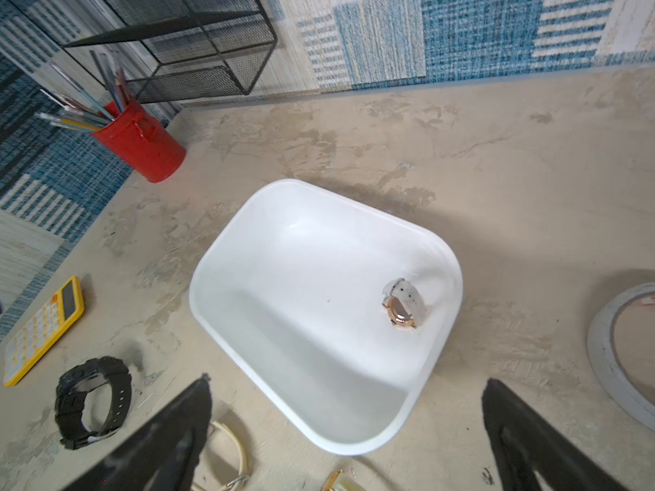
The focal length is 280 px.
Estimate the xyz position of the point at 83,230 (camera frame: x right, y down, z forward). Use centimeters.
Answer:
(-53.3, -3.2, 64.7)

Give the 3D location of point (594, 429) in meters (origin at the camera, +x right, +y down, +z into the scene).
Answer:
(0.184, 0.118, 0.178)

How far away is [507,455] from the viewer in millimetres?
81

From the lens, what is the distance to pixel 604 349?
17.6cm

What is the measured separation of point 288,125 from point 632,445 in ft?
1.740

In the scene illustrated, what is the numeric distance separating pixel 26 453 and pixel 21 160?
47.0 centimetres

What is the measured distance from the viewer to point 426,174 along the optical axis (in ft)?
1.083

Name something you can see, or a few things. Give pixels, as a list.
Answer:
- watch (404, 303)

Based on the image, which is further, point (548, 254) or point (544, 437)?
point (548, 254)

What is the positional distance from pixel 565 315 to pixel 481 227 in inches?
3.94

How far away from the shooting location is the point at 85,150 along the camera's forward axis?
628 millimetres

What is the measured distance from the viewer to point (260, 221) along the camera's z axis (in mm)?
346

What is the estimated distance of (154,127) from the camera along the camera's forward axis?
1.707ft

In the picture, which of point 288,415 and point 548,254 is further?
point 548,254

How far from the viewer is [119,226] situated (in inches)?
21.24

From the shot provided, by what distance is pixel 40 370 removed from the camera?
0.430 metres

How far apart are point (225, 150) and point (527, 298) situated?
20.42 inches

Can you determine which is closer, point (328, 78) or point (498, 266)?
point (498, 266)
